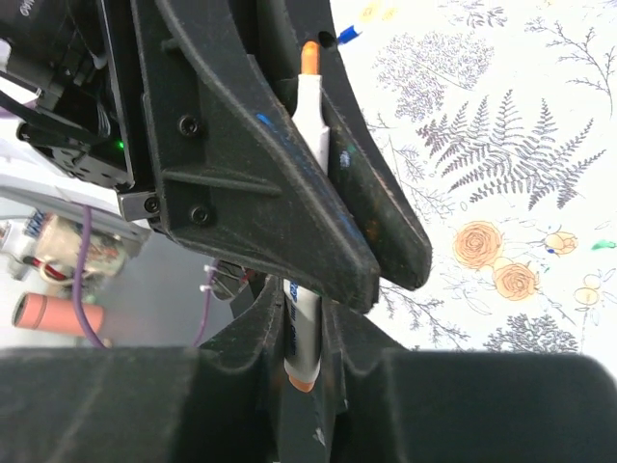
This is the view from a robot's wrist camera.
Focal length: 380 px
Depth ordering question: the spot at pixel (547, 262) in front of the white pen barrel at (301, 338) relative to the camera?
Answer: No.
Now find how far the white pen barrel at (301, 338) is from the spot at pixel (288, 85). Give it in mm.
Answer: About 78 mm.
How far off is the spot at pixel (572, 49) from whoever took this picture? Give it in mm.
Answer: About 296 mm.
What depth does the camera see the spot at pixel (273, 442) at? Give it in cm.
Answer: About 8.1 cm.
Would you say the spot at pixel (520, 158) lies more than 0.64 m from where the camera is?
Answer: No.
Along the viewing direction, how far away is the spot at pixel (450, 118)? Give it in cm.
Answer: About 35.2 cm.
